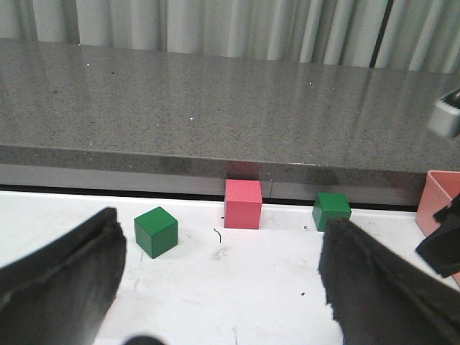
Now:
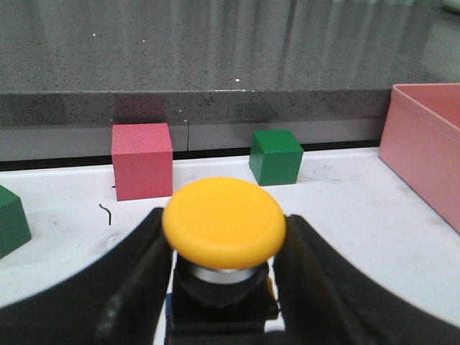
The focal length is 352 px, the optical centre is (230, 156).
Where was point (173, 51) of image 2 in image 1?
[267, 126]
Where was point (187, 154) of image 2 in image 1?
[269, 200]
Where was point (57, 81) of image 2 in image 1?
[197, 149]
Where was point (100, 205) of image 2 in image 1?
[214, 229]
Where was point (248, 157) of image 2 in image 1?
[312, 208]
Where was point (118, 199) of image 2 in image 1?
[224, 226]
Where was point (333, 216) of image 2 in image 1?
hidden
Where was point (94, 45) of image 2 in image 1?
[215, 119]
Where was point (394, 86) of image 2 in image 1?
[429, 172]
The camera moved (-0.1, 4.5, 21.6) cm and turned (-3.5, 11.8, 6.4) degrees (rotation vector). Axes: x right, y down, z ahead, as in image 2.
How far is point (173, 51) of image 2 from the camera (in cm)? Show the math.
Match in image 1: (267, 126)
Lens distortion: small
Corrected for the turn = (267, 126) rotated by (3.5, -11.8, -6.4) degrees = (190, 104)
Shift in y = 104 - 51 = 53 px
Pixels from centre = 104 - 156 = -52 px
Depth = (focal length * move down - pixels from centre * move ahead) / shift = (352 * 4.5 - (-52) * 21.6) / 53 = (1584 - (-1123.2)) / 53 = 2707.2 / 53 = 51.1 cm
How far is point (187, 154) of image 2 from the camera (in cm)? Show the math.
Match in image 1: (269, 200)
Lens distortion: small
Corrected for the turn = (269, 200) rotated by (3.5, -11.8, -6.4) degrees = (200, 178)
Shift in y = 178 - 154 = 24 px
Pixels from centre = 178 - 156 = 22 px
Depth = (focal length * move down - pixels from centre * move ahead) / shift = (352 * 4.5 - 22 * 21.6) / 24 = (1584 - 475.2) / 24 = 1108.8 / 24 = 46.2 cm
